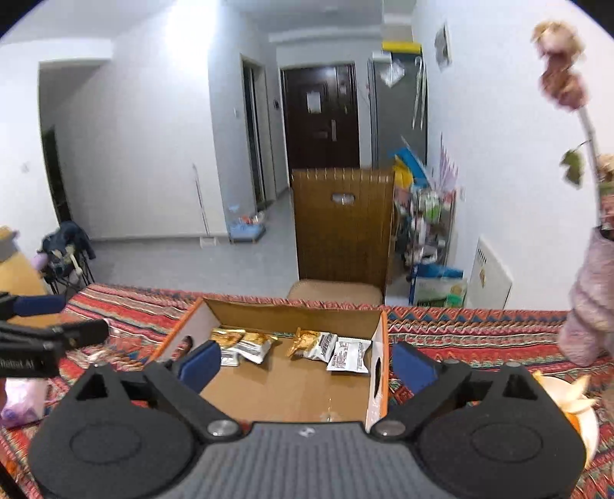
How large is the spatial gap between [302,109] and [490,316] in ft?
14.60

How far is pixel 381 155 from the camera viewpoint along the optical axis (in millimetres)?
2591

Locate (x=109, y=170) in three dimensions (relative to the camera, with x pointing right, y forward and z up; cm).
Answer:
(-240.9, 265.8, 129.6)

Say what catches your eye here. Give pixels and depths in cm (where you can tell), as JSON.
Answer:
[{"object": "open cardboard box", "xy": [286, 388], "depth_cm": 40.2}, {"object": "wooden chair", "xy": [342, 227], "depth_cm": 108.6}, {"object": "pale wrapper", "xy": [21, 401]}]

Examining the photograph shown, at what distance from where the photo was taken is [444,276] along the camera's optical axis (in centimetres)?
154.5

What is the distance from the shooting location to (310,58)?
11.406 ft

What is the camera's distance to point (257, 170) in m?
3.51

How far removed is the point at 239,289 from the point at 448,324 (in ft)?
5.72

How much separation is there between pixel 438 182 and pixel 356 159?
2483 millimetres

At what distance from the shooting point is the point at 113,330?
0.53 meters

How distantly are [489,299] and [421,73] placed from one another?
226.5 cm

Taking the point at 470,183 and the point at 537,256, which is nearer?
the point at 537,256

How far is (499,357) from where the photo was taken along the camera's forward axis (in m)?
0.40

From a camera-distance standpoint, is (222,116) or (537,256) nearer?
(537,256)

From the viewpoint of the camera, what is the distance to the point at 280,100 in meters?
3.94

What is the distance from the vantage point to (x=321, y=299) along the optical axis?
1.07 m

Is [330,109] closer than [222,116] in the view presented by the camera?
No

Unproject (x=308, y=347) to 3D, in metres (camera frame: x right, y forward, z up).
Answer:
(0.001, 0.442, -0.110)
